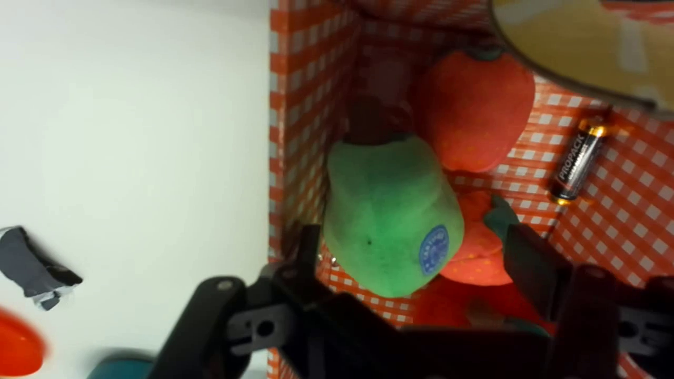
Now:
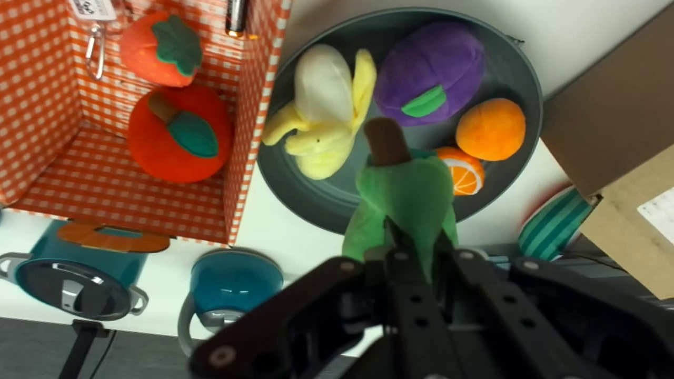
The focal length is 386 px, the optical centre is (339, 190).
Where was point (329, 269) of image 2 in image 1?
on the gripper
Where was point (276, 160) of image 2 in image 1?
hidden
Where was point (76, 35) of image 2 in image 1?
hidden
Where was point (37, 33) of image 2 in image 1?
hidden
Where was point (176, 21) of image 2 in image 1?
[500, 202]
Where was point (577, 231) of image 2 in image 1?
out of view
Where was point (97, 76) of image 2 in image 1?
hidden
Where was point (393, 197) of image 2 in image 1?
moved
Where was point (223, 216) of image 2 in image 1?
out of view
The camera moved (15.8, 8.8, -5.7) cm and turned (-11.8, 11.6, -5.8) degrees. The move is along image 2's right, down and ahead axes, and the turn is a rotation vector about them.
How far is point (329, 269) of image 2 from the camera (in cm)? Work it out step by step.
In image 1: it moves with the camera, so can't triangulate
Depth by eye ≈ 11.9 cm
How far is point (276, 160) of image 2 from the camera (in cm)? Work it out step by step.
In image 1: hidden, so can't triangulate
Depth by eye ≈ 37.1 cm
